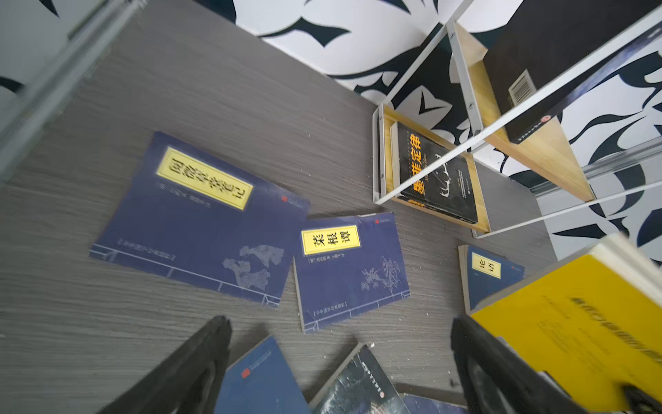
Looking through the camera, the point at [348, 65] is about 49.7 centimeters away.
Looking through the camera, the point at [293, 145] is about 37.5 centimeters away.
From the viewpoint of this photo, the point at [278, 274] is 28.1 centimeters away.
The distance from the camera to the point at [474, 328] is 8.3 centimeters.
